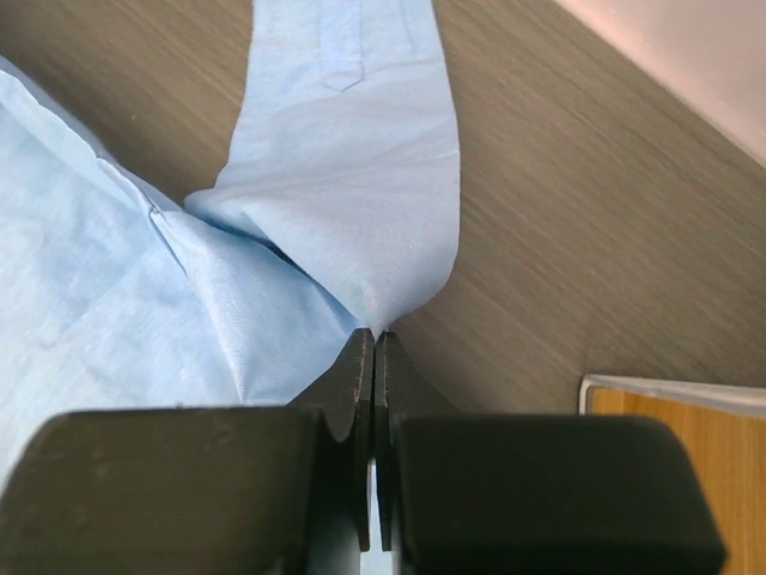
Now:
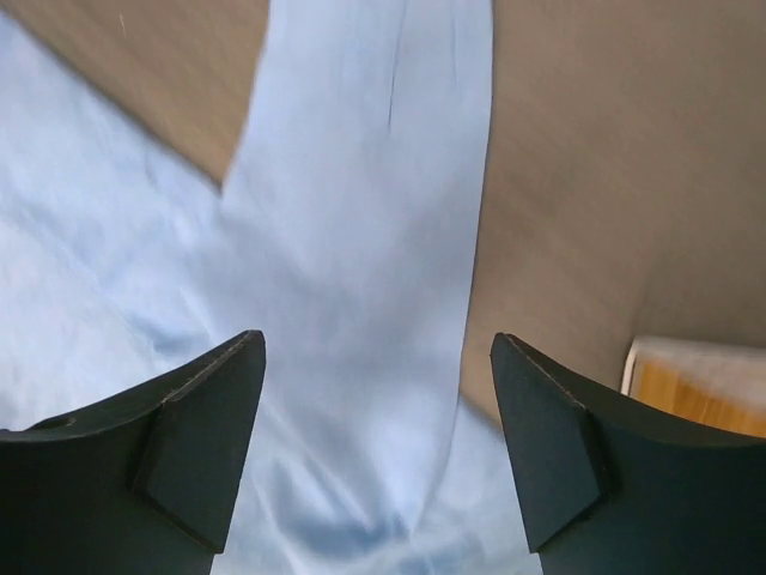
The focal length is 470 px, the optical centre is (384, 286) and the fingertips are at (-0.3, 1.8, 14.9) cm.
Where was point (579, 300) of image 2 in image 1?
[536, 339]
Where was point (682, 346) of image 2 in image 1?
[625, 379]
